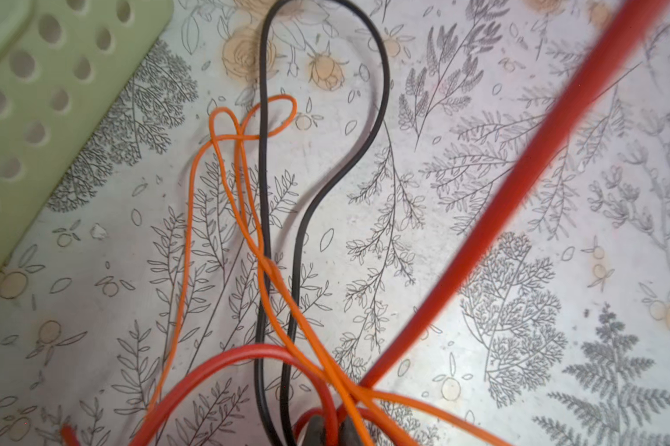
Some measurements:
### how far to the green basket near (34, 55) from the fingertips
1. 97.0cm 2. 28.1cm 3. 52.2cm 4. 15.1cm
4

